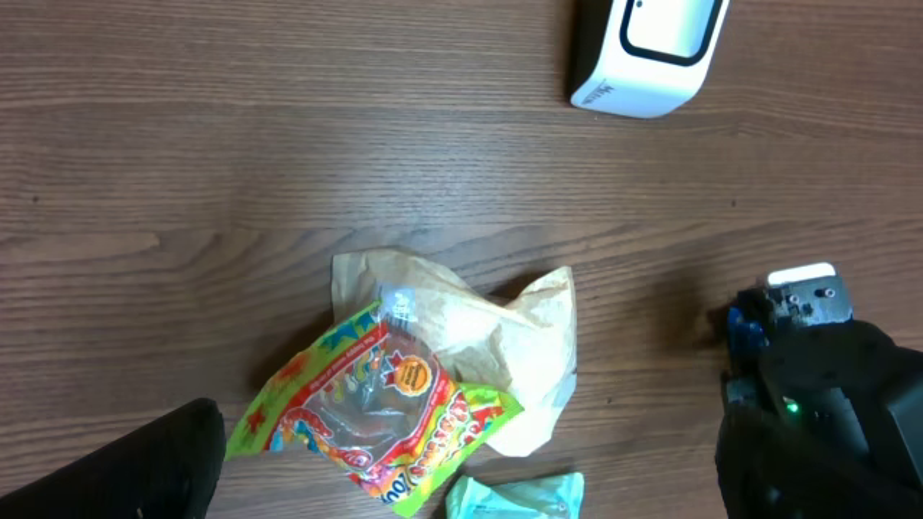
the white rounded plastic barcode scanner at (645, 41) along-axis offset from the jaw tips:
29.2 cm.
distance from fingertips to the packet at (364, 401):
21.2 cm.
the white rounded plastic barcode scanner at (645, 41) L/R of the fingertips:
Right.
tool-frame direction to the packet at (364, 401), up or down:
Down.
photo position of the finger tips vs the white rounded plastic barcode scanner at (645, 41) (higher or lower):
Lower.
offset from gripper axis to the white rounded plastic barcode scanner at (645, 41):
Right: 12.8 cm, up: 6.7 cm.
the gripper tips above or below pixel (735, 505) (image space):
Above.
